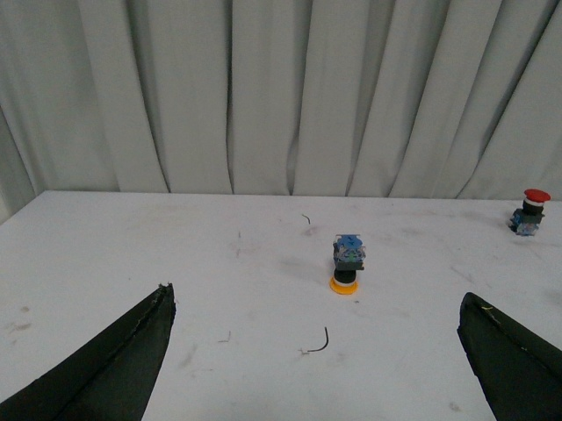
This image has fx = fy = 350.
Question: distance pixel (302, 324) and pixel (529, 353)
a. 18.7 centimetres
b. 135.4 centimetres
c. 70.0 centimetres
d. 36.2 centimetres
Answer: d. 36.2 centimetres

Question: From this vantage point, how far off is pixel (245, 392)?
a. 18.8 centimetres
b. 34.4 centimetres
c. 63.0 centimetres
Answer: b. 34.4 centimetres

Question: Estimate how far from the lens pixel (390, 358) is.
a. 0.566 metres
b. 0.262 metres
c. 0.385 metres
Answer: c. 0.385 metres

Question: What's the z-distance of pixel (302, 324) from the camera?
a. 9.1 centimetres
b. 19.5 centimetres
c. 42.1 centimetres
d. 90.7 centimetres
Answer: c. 42.1 centimetres

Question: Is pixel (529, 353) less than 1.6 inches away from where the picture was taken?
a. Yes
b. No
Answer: b. No

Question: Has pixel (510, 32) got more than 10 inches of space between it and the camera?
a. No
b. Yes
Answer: b. Yes

